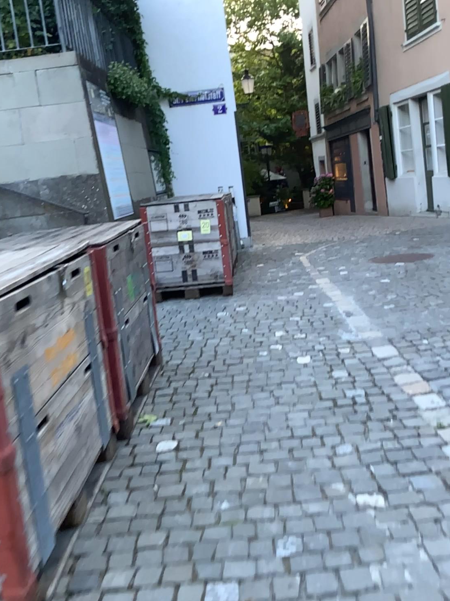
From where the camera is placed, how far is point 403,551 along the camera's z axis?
80.8 inches

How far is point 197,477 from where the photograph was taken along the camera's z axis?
270cm

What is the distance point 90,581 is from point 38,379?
65 cm

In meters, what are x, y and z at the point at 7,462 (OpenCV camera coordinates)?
(-0.58, 0.43, 1.77)

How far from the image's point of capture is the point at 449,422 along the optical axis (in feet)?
9.53

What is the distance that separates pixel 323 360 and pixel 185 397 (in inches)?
35.9

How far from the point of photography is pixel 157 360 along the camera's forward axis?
4.28 meters

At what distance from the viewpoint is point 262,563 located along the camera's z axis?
209 centimetres

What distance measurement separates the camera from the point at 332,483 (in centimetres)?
252

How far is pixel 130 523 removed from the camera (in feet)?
7.85

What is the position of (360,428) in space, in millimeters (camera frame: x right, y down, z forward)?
(614, 579, 2976)

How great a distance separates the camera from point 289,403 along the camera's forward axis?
337 centimetres

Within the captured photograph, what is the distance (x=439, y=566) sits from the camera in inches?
77.3

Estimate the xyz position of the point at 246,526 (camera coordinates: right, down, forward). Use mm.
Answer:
(76, 782, 2302)

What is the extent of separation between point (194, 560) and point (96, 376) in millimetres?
965

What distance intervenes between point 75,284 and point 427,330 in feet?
8.78
